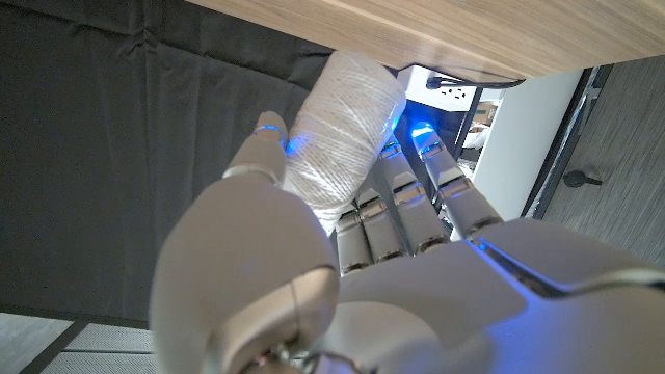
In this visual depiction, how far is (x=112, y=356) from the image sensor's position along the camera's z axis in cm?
131.7

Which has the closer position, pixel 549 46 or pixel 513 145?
pixel 549 46

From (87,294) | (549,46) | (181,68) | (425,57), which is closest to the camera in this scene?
(549,46)

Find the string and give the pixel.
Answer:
(343, 129)

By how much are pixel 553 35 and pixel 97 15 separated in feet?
2.468

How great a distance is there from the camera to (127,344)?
1395mm

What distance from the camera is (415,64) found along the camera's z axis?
0.429m

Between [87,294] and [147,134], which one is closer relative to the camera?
[147,134]

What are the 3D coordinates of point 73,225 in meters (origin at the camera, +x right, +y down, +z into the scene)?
(-0.693, 0.067, 0.613)

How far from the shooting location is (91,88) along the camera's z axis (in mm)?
505

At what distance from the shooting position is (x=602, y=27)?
0.215 metres

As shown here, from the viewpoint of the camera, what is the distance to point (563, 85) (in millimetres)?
1295

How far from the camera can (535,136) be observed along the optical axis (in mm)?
1374

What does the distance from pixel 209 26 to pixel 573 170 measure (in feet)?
5.821

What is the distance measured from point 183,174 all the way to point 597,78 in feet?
6.452

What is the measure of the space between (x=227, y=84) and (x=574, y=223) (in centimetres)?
175.0

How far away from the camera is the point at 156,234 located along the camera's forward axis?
641 mm

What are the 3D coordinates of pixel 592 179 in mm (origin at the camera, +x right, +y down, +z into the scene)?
(1324, -91, 1176)
